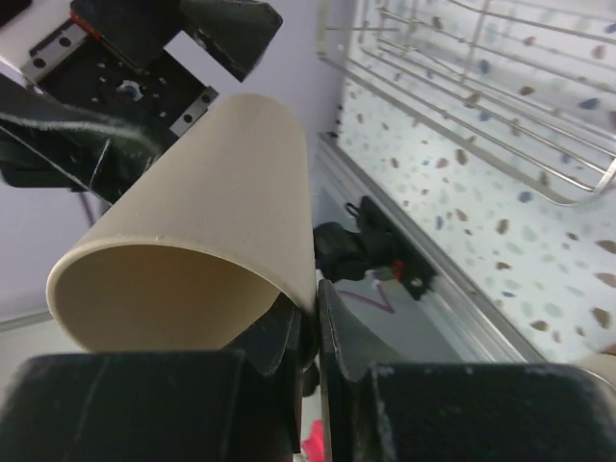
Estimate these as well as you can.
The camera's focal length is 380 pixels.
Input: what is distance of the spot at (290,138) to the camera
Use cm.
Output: Roughly 18.5 cm.
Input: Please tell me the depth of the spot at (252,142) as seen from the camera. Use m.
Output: It's 0.161 m away.
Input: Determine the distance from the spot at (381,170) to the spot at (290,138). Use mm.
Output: Straight line: 455 mm.
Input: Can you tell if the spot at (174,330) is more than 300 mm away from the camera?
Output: no
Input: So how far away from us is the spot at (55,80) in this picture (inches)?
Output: Depth: 8.8 in.
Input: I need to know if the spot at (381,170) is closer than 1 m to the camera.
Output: yes
